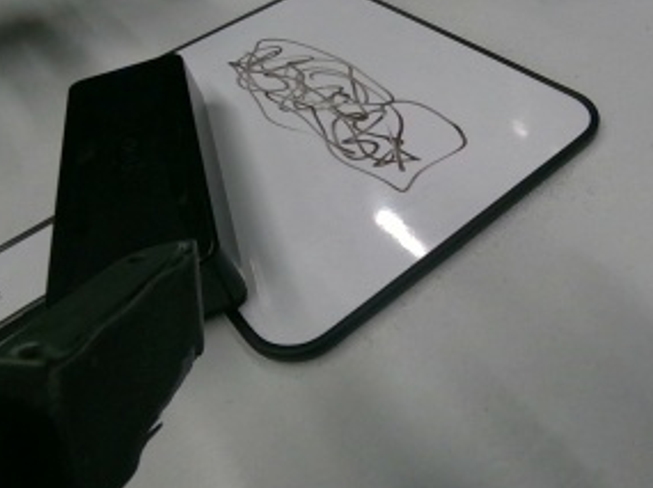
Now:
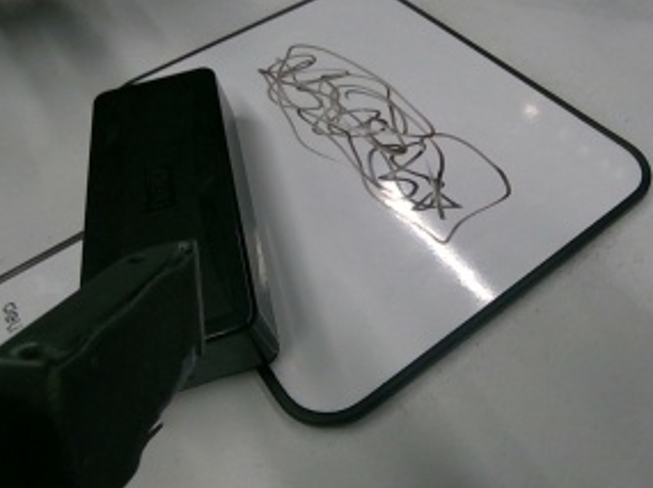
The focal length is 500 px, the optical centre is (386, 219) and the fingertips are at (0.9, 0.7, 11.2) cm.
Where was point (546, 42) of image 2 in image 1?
[500, 18]
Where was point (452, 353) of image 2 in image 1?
[414, 287]
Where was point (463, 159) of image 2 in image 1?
[422, 119]
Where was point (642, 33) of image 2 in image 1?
[590, 3]
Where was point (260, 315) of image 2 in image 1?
[228, 265]
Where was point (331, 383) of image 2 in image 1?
[297, 320]
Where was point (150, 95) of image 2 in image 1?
[121, 79]
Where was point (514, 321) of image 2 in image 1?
[474, 254]
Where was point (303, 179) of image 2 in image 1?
[270, 149]
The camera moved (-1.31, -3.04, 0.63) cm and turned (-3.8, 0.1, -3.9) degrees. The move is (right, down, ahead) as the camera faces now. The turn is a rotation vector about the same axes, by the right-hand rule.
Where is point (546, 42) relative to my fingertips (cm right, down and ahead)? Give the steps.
Same point in image 1: (500, 18)
Lens distortion: small
With the camera's turn undone = (500, 18) rotated by (3.8, -0.1, 3.9) degrees = (517, -13)
Disparity in y = -13 − 42 = -55 px
Pixels from centre = -13 − 219 = -232 px
Depth = (focal length × move down − pixels from centre × move ahead) ÷ disparity = (500 × (-3.04) − (-232) × 0.63) ÷ (-55) = (-1520 − (-146.16)) ÷ (-55) = -1373.84 ÷ (-55) = 25.0 cm
Right of the camera = (x − centre x) × depth ÷ focal length = (546 − 386) × 25.0 ÷ 500 = 8.0 cm
Down from the camera = (y − centre y) × depth ÷ focal length = (42 − 219) × 25.0 ÷ 500 = -8.8 cm
From the fingertips = (right, down, depth) − fingertips = (8.0, -8.8, 25.0) − (0.9, 0.7, 11.2) = (7.1, -9.5, 13.8) cm
Between the fingers? no
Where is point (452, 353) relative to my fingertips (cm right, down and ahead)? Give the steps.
Same point in image 1: (414, 287)
Lens distortion: small
With the camera's turn undone = (414, 287) rotated by (3.8, -0.1, 3.9) degrees = (409, 255)
Disparity in y = 255 − 353 = -98 px
Pixels from centre = 255 − 219 = 36 px
Depth = (focal length × move down − pixels from centre × move ahead) ÷ disparity = (500 × (-3.04) − 36 × 0.63) ÷ (-98) = (-1520 − 22.68) ÷ (-98) = -1542.68 ÷ (-98) = 15.7 cm
Right of the camera = (x − centre x) × depth ÷ focal length = (452 − 386) × 15.7 ÷ 500 = 2.1 cm
Down from the camera = (y − centre y) × depth ÷ focal length = (353 − 219) × 15.7 ÷ 500 = 4.2 cm
From the fingertips = (right, down, depth) − fingertips = (2.1, 4.2, 15.7) − (0.9, 0.7, 11.2) = (1.2, 3.5, 4.5) cm
Between the fingers? no
